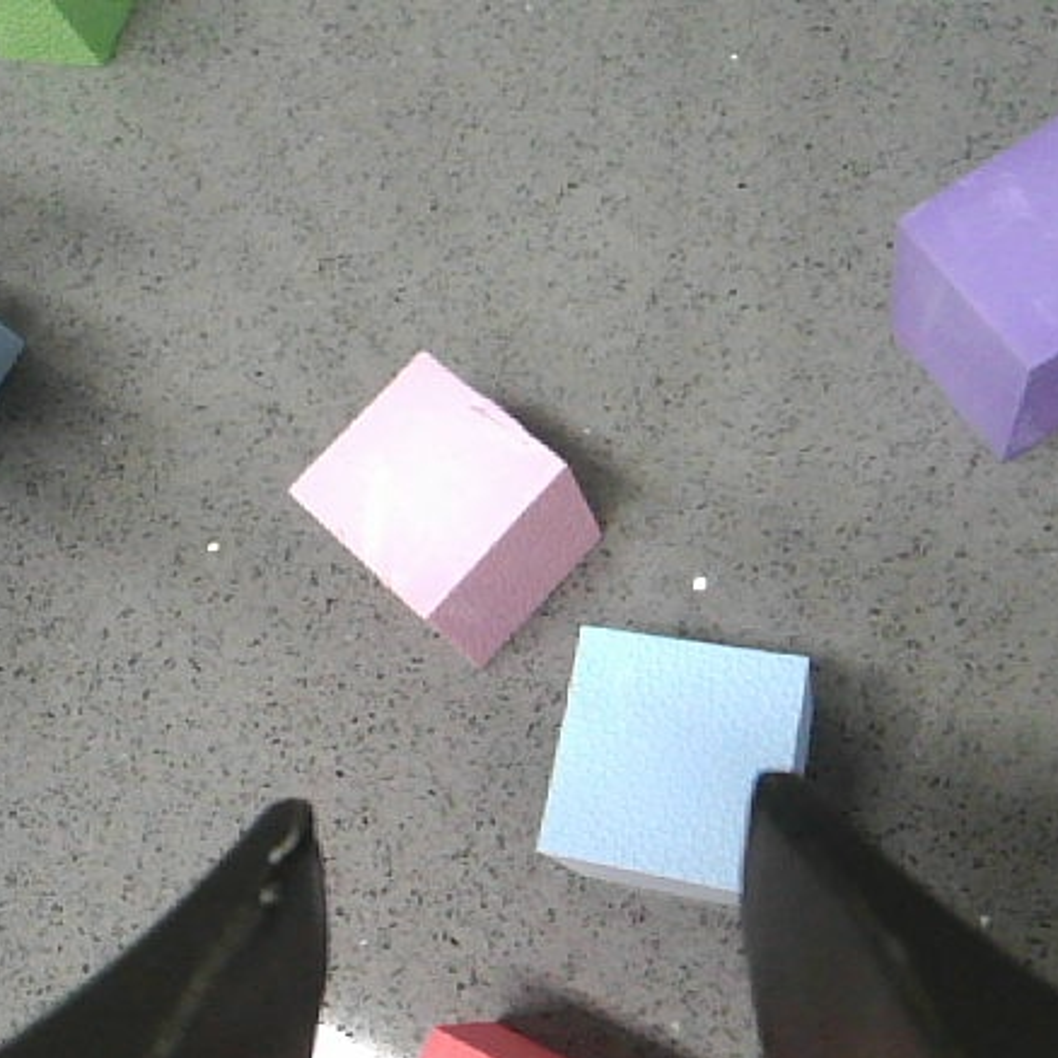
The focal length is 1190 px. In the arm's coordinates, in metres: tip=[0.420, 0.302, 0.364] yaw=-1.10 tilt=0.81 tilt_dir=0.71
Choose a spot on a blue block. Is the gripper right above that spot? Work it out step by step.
Blue block: at (677, 723)
Going straight down, the gripper lands at: (769, 1014)
Gap right in the image: about -0.010 m
Gap up in the image: about 0.064 m
Image right, in the arm's axes = (cos(yaw), sin(yaw)) = (cos(-1.10), sin(-1.10)) = (0.454, -0.891)
Image up, in the arm's axes = (-sin(yaw), cos(yaw)) = (0.891, 0.454)
Move = gap right * image right + gap up * image up = -0.010 * (0.454, -0.891) + 0.064 * (0.891, 0.454) = (0.052, 0.038) m
Target = tip + move = (0.420, 0.302) + (0.052, 0.038) = (0.472, 0.340) m
Distance to move = sqrt(0.052^2 + 0.038^2) = 0.064 m
Lined up (within 0.02 m)? 0.064 >= 0.02, so no
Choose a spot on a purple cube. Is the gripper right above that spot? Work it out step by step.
Purple cube: at (1051, 276)
Going straight down, the gripper lands at: (769, 1014)
Gap right in the image: about 0.097 m
Gap up in the image: about 0.178 m
Image right, in the arm's axes = (cos(yaw), sin(yaw)) = (cos(-1.10), sin(-1.10)) = (0.454, -0.891)
Image up, in the arm's axes = (-sin(yaw), cos(yaw)) = (0.891, 0.454)
Move = gap right * image right + gap up * image up = 0.097 * (0.454, -0.891) + 0.178 * (0.891, 0.454) = (0.203, -0.006) m
Target = tip + move = (0.420, 0.302) + (0.203, -0.006) = (0.623, 0.296) m
Distance to move = sqrt(0.203^2 + (-0.006)^2) = 0.203 m
Lined up (within 0.02 m)? 0.203 >= 0.02, so no
